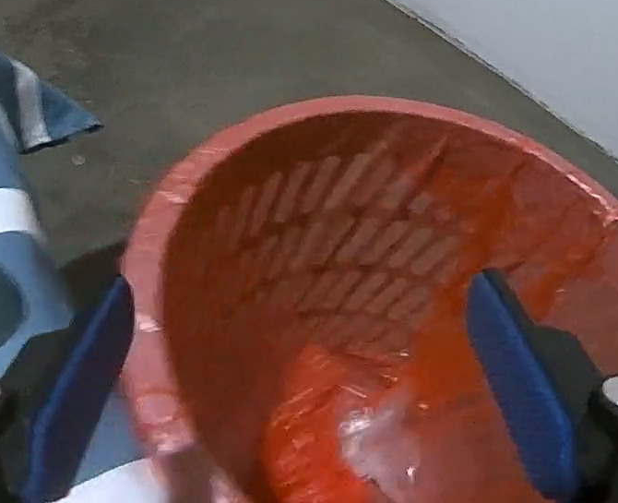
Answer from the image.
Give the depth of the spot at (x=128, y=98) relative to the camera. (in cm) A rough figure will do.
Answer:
approx. 104 centimetres
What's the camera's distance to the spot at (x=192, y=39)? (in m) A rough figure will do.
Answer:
approx. 1.21 metres
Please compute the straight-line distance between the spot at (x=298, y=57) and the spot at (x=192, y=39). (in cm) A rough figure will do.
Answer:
approx. 25 centimetres
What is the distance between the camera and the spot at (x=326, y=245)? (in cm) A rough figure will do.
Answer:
approx. 37 centimetres
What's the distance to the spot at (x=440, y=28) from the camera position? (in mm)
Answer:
approx. 1439 millimetres
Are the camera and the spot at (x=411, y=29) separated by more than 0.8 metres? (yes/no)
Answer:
yes
